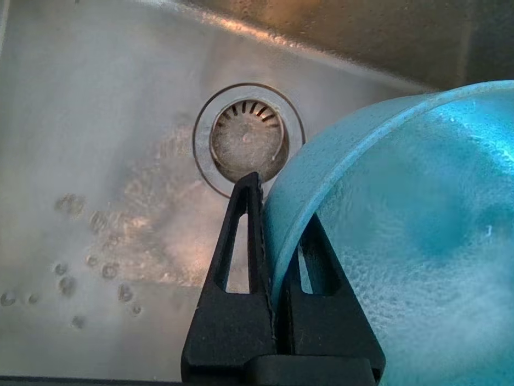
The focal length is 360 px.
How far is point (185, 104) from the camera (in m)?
0.33
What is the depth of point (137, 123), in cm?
31.7
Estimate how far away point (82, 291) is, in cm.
30.7
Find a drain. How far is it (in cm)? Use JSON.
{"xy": [248, 133], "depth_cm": 34.4}
